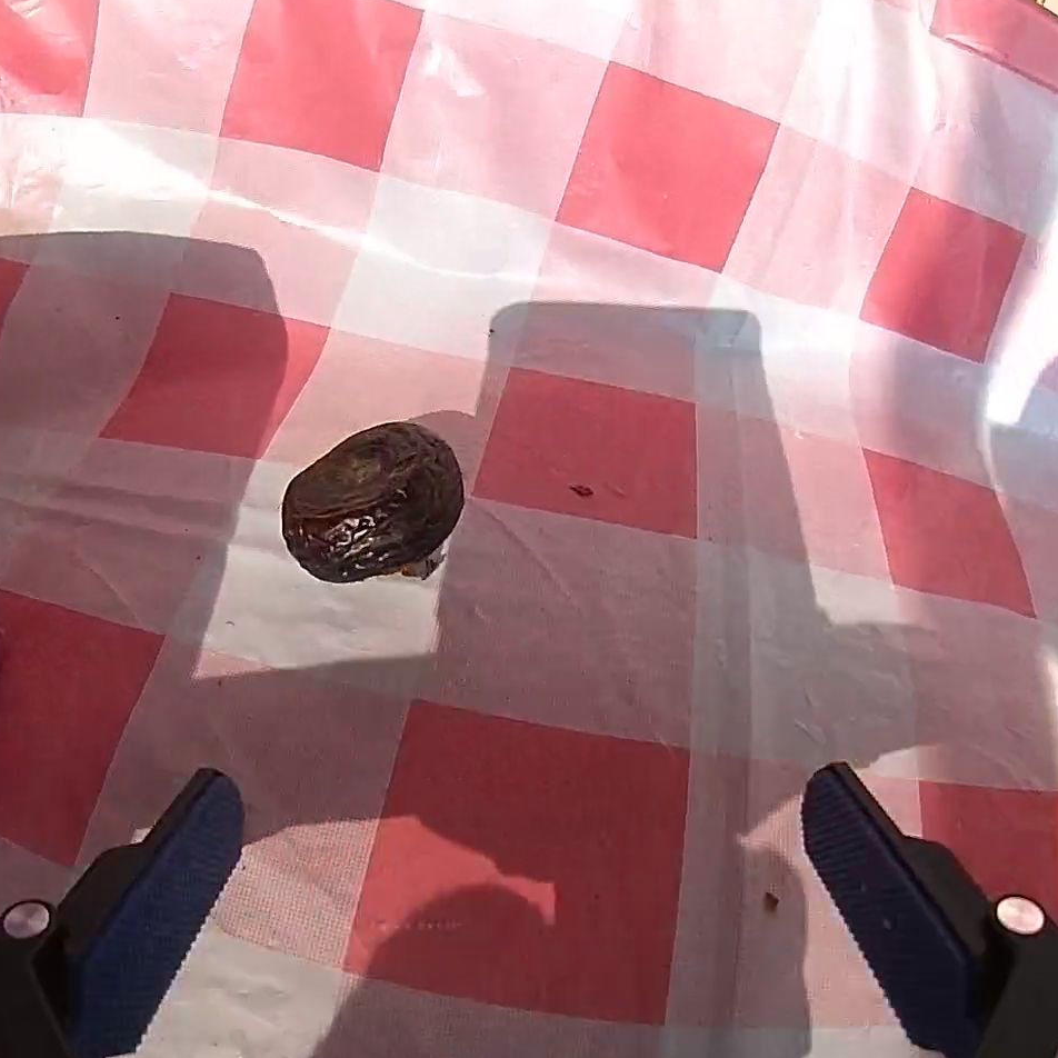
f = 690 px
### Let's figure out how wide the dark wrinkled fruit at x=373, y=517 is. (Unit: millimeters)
38 millimeters

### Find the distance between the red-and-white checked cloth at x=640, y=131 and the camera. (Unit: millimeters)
165 millimeters

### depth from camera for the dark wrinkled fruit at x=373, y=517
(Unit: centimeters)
13 centimeters

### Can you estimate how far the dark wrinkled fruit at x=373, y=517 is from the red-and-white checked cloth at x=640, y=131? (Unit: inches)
5 inches

